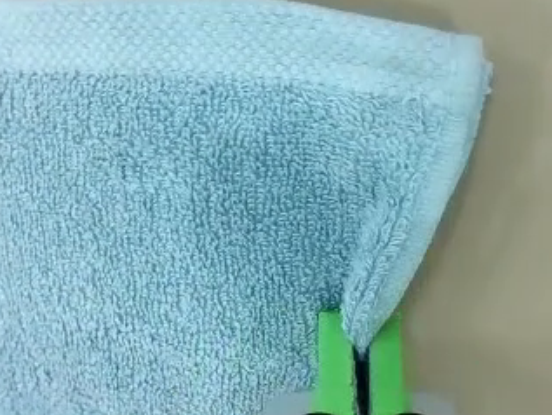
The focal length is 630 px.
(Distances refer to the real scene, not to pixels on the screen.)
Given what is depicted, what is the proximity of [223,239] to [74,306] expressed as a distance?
5.2cm

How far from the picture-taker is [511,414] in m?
0.163

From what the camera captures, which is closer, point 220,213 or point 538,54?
point 538,54

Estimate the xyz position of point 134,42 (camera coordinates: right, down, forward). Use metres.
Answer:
(-0.032, -0.037, 0.137)

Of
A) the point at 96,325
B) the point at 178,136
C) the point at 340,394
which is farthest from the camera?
the point at 96,325

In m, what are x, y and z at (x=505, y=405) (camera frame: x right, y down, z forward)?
(0.063, 0.056, 0.162)

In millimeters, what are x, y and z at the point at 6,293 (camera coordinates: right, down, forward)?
(-81, 26, 176)

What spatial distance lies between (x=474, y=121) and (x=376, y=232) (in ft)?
0.109

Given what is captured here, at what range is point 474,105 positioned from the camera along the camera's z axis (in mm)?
126

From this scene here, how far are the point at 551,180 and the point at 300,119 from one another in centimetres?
5.9

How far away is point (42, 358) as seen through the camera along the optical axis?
0.182 metres

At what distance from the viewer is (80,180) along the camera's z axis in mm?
155

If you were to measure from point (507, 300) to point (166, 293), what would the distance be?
0.285 ft

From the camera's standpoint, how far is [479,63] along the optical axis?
0.123m

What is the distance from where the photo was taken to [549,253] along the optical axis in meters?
0.143

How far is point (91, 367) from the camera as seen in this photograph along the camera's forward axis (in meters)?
0.179

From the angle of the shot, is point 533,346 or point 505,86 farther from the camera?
point 533,346

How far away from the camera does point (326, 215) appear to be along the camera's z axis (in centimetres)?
14.4

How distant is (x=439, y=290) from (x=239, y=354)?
0.055 meters

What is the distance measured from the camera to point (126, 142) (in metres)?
0.148

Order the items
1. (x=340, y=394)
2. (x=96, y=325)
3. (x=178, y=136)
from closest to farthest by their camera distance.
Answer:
1. (x=340, y=394)
2. (x=178, y=136)
3. (x=96, y=325)

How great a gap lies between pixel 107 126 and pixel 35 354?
81mm
